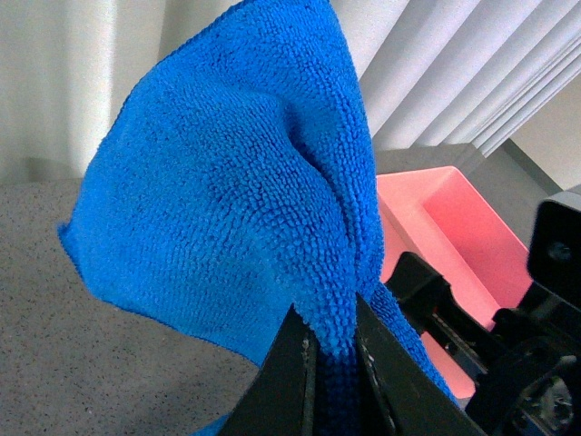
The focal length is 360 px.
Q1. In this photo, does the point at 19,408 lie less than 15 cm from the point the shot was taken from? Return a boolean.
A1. false

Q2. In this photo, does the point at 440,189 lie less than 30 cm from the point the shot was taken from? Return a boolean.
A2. false

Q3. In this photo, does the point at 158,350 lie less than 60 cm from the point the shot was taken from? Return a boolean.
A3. true

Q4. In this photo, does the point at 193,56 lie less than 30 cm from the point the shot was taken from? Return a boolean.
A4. true

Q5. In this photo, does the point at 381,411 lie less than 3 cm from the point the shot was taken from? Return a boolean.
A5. false

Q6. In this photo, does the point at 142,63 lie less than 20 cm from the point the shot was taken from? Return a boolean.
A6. false

